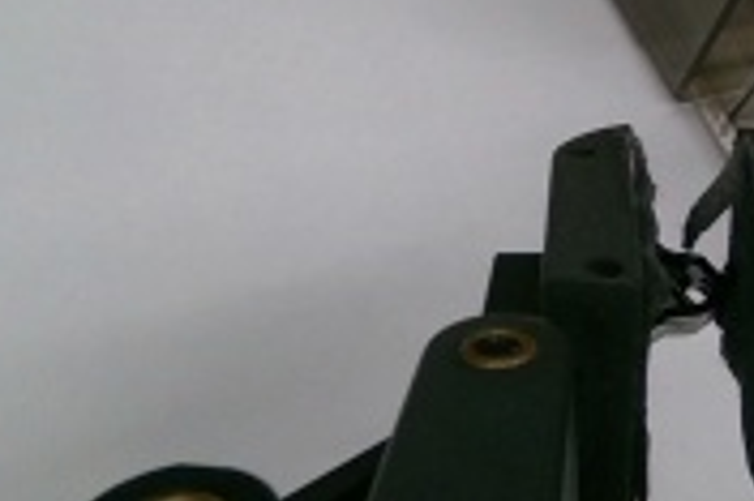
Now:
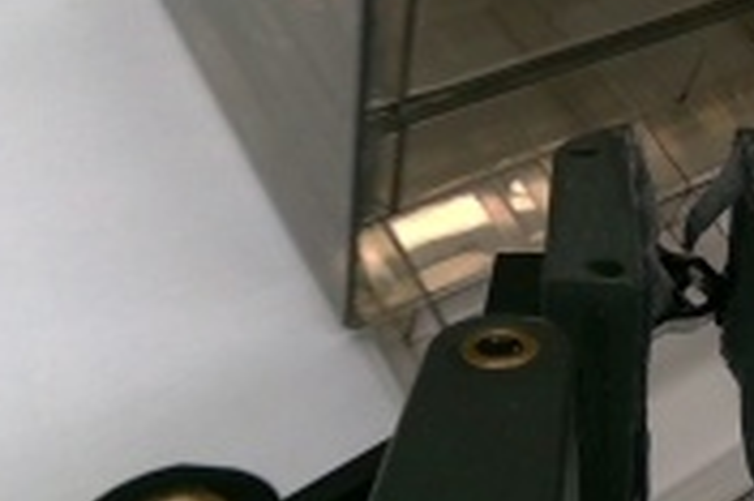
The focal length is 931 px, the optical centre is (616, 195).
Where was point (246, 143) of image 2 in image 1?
out of view
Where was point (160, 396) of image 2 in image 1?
[518, 124]
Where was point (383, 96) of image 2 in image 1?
out of view
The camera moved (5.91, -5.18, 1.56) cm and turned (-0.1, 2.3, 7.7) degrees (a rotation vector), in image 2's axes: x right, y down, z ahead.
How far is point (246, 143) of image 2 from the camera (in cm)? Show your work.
In image 1: out of view, so can't triangulate
Depth by eye ≈ 21.4 cm
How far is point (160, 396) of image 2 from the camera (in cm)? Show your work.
In image 1: (518, 124)
Lens distortion: small
With the camera's turn undone = (518, 124) rotated by (0.1, -2.3, -7.7) degrees = (471, 138)
Parallax in x = 471 − 160 = 311 px
Pixels from centre = 471 − 616 = -145 px
Depth = (focal length × move right − pixels from centre × move ahead) / parallax = (931 × 5.91 − (-145) × 1.56) / 311 = (5502.21 − (-226.2)) / 311 = 5728.41 / 311 = 18.4 cm
